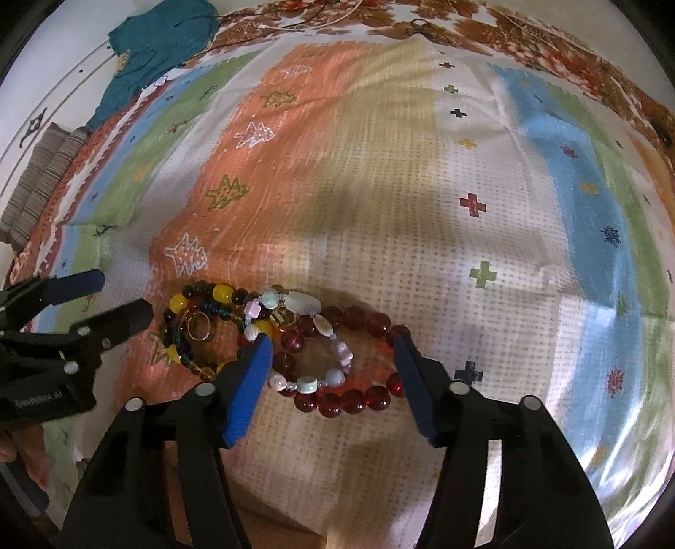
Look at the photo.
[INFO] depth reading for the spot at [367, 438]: 5 in
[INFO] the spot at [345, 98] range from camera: 9 in
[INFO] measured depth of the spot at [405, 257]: 5 in
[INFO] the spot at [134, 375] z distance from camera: 5 in
